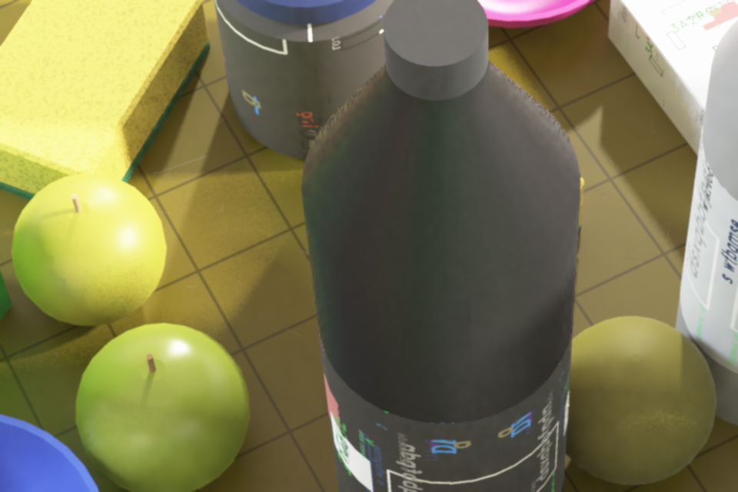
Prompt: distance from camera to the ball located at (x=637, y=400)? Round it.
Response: 33 in.

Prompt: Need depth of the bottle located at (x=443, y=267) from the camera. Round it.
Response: 26 in.

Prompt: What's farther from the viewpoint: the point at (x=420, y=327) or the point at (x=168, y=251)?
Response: The point at (x=168, y=251).

